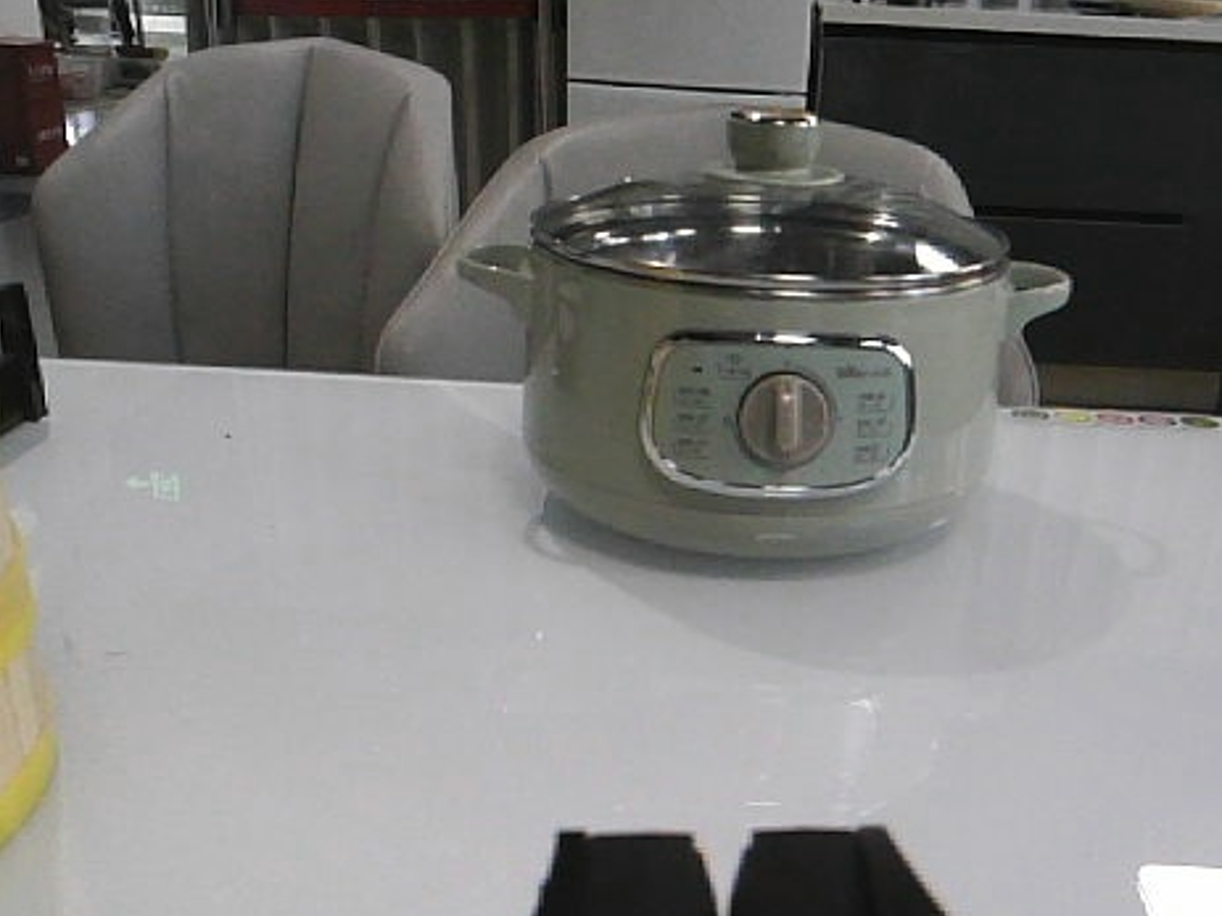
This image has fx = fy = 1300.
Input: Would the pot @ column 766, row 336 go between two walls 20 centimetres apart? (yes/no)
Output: no
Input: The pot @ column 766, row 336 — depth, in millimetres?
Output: 552 millimetres
